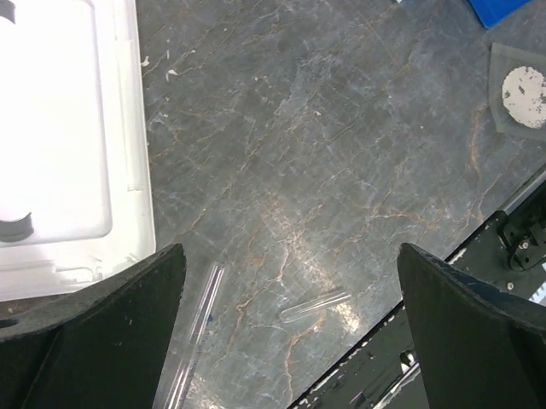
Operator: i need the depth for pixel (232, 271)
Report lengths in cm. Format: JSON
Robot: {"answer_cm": 35.7}
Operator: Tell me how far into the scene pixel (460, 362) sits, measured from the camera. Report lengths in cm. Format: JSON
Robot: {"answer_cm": 9.0}
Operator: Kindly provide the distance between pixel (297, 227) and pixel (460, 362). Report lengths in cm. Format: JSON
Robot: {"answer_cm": 28.8}
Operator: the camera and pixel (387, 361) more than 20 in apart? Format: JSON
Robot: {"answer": false}
